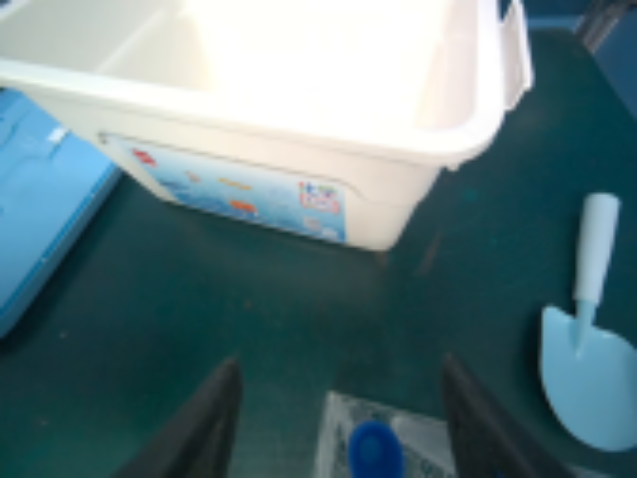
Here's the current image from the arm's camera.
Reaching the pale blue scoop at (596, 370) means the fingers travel 208 mm to the right, 117 mm down and 78 mm forward.
